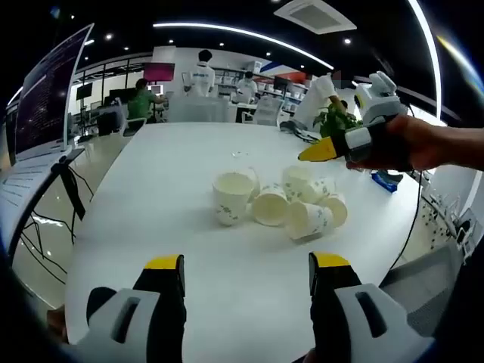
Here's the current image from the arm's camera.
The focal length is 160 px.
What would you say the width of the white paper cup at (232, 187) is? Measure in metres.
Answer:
0.060 metres.
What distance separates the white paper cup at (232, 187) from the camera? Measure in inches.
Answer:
11.8 inches.
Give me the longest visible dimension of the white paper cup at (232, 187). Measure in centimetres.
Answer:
9.8 centimetres.
